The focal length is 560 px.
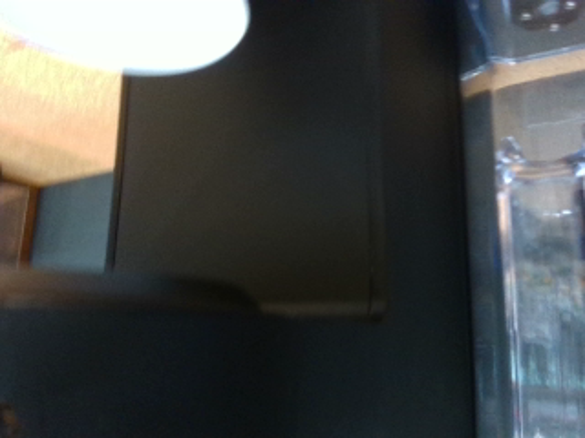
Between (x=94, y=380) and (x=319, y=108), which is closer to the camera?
(x=94, y=380)

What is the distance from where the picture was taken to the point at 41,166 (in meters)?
0.662

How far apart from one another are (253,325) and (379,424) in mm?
58

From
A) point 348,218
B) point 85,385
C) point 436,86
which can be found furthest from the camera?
point 436,86

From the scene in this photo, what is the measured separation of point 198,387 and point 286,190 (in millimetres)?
95

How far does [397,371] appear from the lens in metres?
0.158

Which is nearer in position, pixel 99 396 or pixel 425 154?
pixel 99 396

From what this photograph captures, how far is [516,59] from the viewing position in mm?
250

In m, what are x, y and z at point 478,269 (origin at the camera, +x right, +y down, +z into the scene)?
(0.069, 0.020, 0.221)

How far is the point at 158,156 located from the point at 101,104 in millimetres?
304

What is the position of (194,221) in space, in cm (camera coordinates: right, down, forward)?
(-3.8, 0.1, 19.9)

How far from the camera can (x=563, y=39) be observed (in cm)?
23.9

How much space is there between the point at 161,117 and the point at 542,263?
5.78 inches

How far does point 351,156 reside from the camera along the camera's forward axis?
0.174 m

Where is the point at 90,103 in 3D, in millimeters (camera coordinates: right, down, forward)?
(-181, -99, 482)

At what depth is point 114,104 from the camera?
1.593 ft

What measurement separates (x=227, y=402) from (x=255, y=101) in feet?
0.403

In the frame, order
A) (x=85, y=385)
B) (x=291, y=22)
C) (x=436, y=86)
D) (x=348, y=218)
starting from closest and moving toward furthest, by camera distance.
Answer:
(x=85, y=385)
(x=348, y=218)
(x=291, y=22)
(x=436, y=86)

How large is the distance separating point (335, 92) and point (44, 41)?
0.089 metres

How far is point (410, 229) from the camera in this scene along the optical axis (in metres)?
0.182

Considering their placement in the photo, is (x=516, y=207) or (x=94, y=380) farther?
(x=516, y=207)

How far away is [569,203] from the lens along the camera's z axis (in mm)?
172

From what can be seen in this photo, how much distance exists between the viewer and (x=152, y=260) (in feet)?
0.671
